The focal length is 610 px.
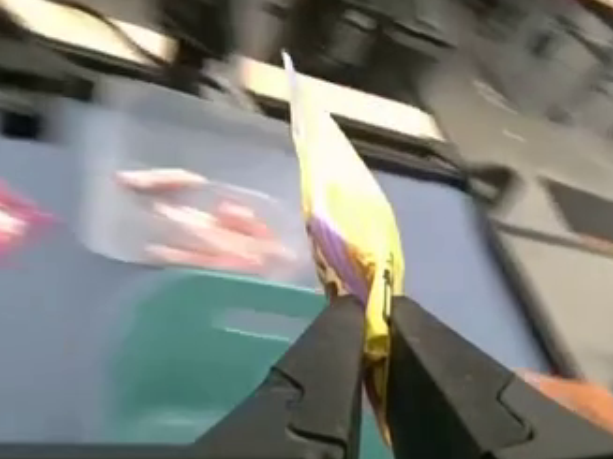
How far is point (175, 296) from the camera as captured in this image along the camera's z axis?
0.331m

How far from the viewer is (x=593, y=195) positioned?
9.770 ft

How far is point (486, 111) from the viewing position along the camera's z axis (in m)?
3.226

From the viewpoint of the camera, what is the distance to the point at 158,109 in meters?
0.620

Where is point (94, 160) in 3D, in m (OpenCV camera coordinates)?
(-0.188, -0.062, 0.543)

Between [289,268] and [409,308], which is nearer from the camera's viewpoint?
[409,308]

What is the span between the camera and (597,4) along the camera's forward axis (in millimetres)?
3156

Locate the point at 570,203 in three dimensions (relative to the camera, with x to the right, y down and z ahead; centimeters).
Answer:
(125.0, -12.5, 283.7)

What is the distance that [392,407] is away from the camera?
0.312 ft

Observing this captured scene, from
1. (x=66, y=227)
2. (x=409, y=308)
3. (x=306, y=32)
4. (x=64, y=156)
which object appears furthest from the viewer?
(x=306, y=32)

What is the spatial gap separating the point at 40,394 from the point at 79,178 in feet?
0.670

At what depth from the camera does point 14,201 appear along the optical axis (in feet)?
1.556

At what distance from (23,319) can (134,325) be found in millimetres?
138

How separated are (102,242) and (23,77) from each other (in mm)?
237

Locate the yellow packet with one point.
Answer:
(368, 302)

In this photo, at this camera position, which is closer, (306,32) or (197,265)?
(197,265)

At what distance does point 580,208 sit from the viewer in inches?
111.14

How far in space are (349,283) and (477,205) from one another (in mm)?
657
